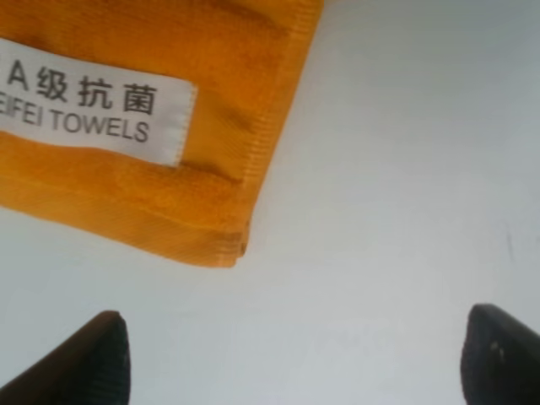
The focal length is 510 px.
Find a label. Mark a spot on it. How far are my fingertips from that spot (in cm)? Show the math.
Where the fingertips would meet: pixel (288, 330), depth ~ 12.4 cm
Label: pixel (94, 105), depth ~ 15.7 cm
Ahead = object depth - fingertip depth = 15.7 - 12.4 = 3.3 cm
Right of the fingertips ~ -5.8 cm
Down from the fingertips ~ -6.1 cm
Total distance = sqrt(ahead**2 + right**2 + down**2) = sqrt(3.3**2 + (-5.8)**2 + (-6.1)**2) = 9.0 cm
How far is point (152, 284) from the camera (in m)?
0.19
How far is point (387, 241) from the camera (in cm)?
18.0
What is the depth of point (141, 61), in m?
0.15
